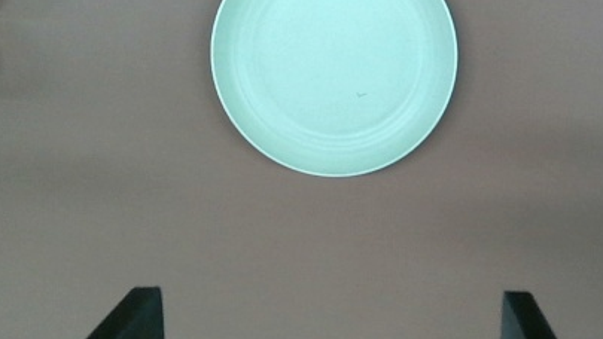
**Question:** Tell me how much farther the gripper must advance to line up with the plate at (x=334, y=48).
A. 81.7 centimetres
B. 39.1 centimetres
C. 170.7 centimetres
**Answer:** B

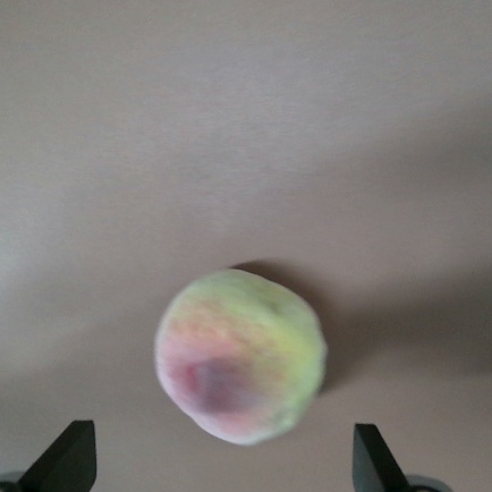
**Question:** Tell me how much farther the gripper must advance to line up with the peach.
A. 13.2 centimetres
B. 3.4 centimetres
C. 6.7 centimetres
D. 1.7 centimetres
**Answer:** D

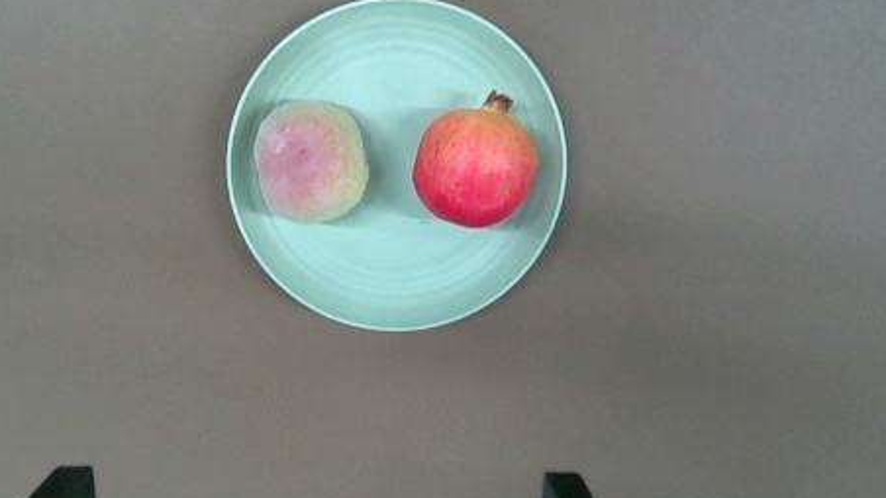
**Question:** Tell me how much farther the gripper must advance to line up with the green plate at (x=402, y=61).
A. 54.1 centimetres
B. 36.1 centimetres
**Answer:** B

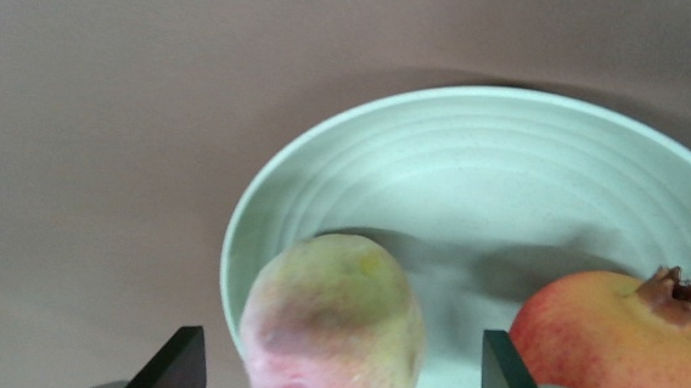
**Question:** Tell me how much farther the gripper must advance to line up with the plate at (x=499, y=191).
A. 3.8 centimetres
B. 2.5 centimetres
**Answer:** B

